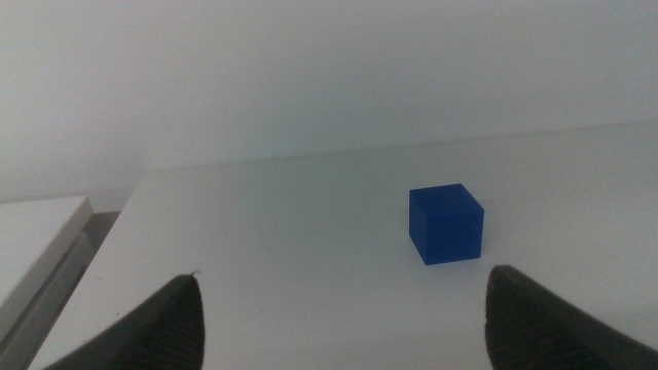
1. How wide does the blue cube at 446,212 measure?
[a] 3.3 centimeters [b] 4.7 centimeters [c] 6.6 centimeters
c
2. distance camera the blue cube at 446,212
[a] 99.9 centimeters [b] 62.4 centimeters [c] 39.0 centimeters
c
